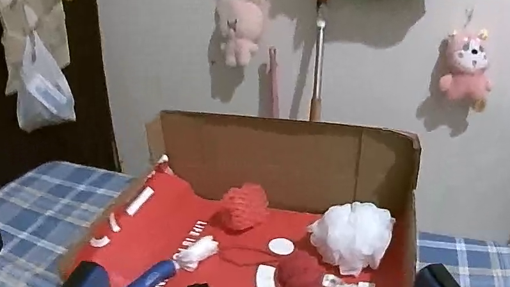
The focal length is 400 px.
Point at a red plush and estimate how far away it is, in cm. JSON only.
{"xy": [242, 206], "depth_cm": 49.4}
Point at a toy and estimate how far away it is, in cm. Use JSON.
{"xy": [466, 79], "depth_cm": 107.3}
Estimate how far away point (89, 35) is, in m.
1.48
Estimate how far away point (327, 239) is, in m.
0.43
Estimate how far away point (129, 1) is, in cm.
143.9
